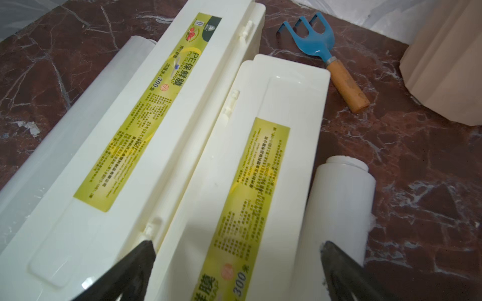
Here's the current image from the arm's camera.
Prompt: fingertips to the wooden handle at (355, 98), forward component along the tool axis only? Reply in plain English.
Response: To be level with the wooden handle, the gripper must still advance 17.7 cm.

Prompt: How far forward along the tool axis does the translucent white plastic wrap roll at (337, 218) sit relative to the gripper's fingertips? Reply in plain English.
Response: The translucent white plastic wrap roll at (337, 218) lies ahead of the gripper tips, along the gripper axis, by 4.9 cm.

Prompt: lateral/vertical alignment correction for the wooden handle
Reply in plain English.
Response: Relative to where the gripper currently aims, the wooden handle lies 16.3 cm to the right and 4.5 cm up.

Prompt: distance left right from fingers to the translucent white plastic wrap roll at (337, 218)? Reply in plain English.
Response: To line the gripper up with the translucent white plastic wrap roll at (337, 218), it needs to move 9.1 cm to the right.

